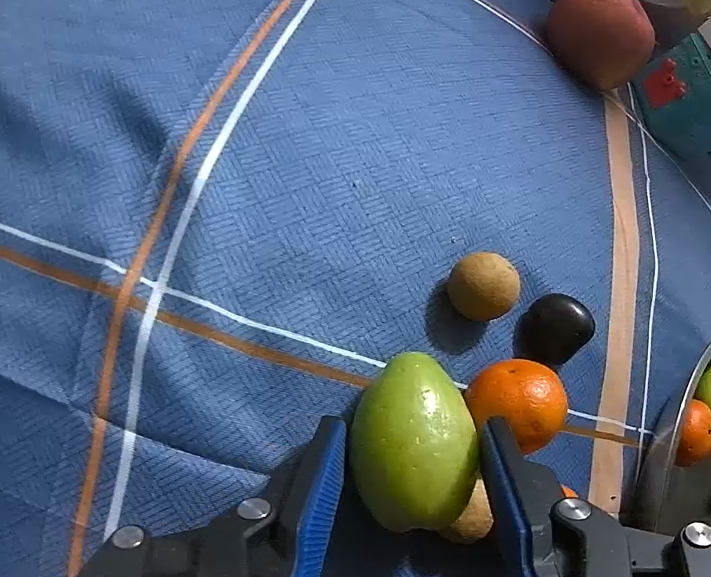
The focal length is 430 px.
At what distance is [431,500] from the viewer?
103mm

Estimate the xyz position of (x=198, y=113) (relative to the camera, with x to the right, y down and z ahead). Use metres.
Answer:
(-0.057, -0.062, 0.137)

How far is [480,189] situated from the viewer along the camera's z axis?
175mm

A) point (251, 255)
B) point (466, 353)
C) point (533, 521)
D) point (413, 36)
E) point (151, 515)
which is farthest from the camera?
point (413, 36)

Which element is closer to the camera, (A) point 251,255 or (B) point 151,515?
(B) point 151,515

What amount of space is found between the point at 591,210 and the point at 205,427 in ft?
0.676

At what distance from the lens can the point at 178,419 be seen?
114 mm

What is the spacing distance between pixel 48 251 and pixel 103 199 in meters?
0.024

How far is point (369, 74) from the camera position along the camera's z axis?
16.8cm

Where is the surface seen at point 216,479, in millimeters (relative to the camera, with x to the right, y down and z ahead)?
(-42, 55, 114)

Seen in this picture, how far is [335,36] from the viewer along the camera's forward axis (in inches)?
6.60

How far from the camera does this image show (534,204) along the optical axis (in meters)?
0.185

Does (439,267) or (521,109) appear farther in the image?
(521,109)

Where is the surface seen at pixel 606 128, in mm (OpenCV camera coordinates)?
(160, -108, 232)

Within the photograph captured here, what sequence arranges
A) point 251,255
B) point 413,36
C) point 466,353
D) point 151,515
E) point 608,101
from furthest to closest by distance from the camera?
point 608,101
point 413,36
point 466,353
point 251,255
point 151,515

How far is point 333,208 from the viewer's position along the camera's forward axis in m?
0.148

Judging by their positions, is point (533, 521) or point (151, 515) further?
point (151, 515)

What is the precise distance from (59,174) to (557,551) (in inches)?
6.66

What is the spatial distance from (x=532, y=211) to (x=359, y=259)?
0.298 ft

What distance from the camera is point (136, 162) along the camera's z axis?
126mm

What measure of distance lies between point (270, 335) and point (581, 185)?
178mm

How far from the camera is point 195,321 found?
122mm

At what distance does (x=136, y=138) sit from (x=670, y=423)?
0.258 metres
